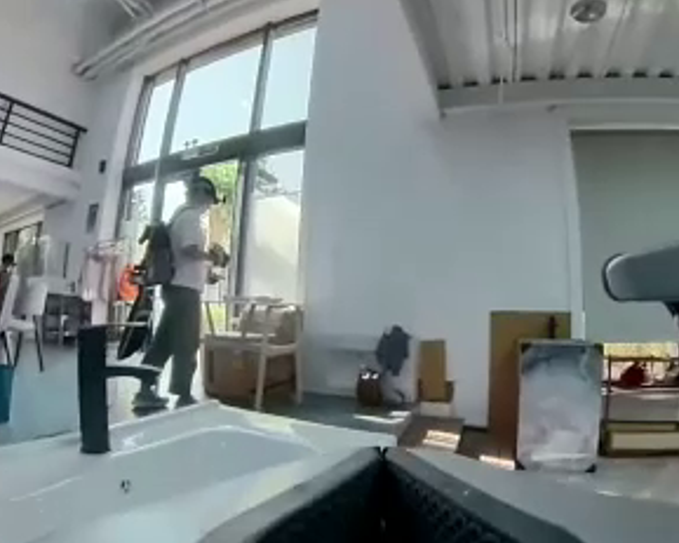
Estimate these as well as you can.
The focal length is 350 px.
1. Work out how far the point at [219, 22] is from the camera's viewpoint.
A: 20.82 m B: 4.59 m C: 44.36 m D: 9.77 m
B
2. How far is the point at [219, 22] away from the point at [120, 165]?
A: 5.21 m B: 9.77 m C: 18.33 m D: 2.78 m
D
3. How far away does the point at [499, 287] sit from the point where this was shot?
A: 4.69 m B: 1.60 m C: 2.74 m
C
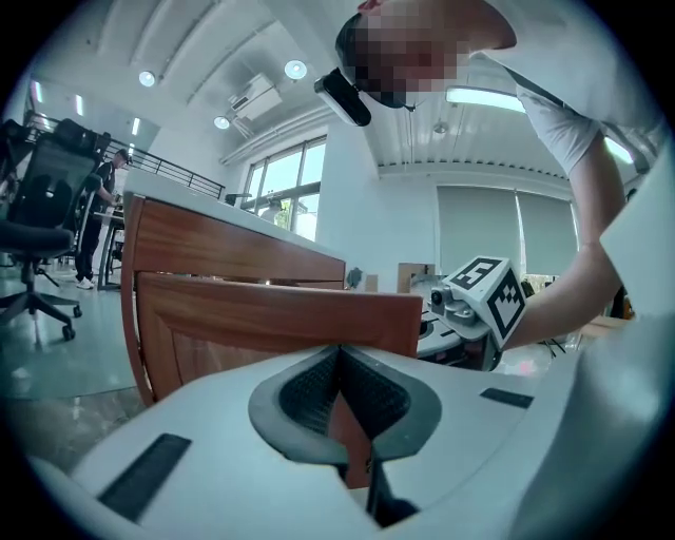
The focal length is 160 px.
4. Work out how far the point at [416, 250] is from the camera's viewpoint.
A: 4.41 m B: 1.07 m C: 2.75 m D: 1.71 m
C
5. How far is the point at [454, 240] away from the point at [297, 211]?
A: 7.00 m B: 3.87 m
B
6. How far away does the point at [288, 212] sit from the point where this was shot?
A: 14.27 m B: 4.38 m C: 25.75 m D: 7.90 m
B
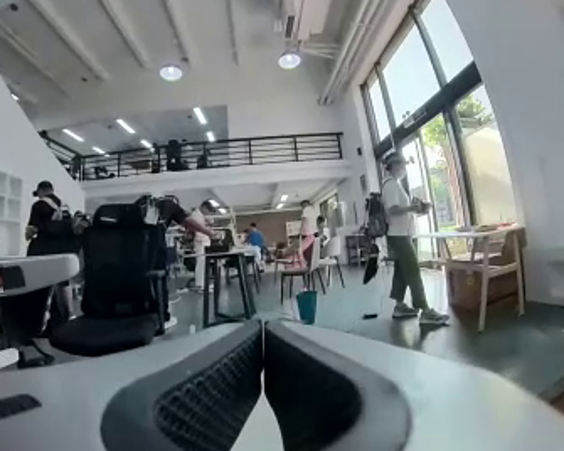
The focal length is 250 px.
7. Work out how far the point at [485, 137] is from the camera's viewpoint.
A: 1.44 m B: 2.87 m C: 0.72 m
B
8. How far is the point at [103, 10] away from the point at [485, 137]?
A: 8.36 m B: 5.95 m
A
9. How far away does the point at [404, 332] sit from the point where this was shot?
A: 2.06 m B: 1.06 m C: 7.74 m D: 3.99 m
A
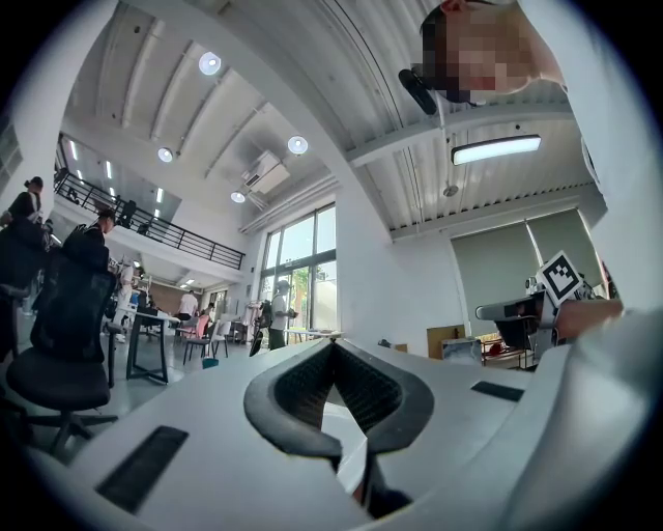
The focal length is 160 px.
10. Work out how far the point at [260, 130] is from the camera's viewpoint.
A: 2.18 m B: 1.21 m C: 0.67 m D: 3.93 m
D
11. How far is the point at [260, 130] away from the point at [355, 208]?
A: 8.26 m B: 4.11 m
B
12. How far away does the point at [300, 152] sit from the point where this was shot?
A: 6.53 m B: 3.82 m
B
